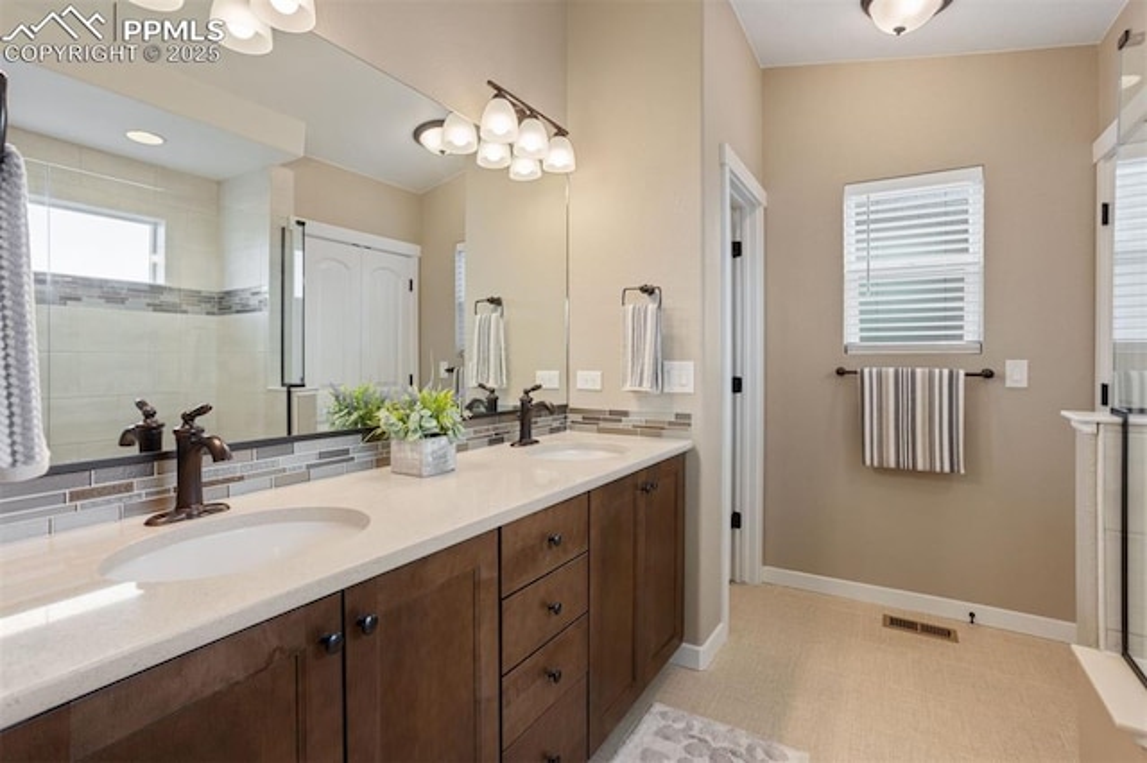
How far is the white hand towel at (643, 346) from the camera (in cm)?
233.2
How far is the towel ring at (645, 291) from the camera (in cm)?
237.9
